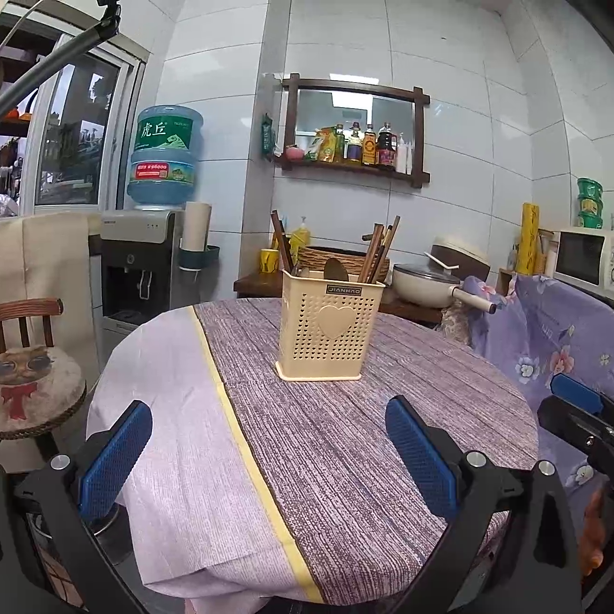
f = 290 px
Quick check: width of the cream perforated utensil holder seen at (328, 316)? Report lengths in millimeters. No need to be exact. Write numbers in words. One hundred thirty-six millimetres
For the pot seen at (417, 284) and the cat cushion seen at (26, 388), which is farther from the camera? The pot
